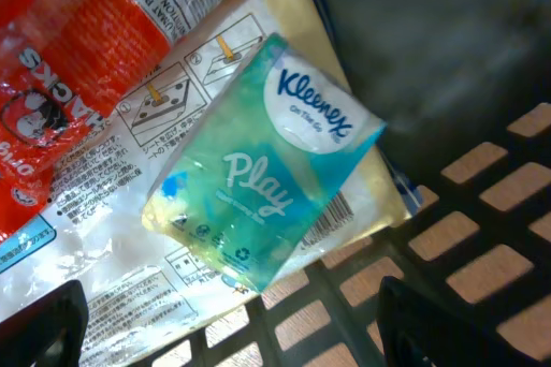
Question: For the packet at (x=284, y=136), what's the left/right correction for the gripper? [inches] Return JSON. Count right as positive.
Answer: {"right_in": 0.7}

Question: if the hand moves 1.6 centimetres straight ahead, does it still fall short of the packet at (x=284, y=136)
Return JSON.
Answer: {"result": true}

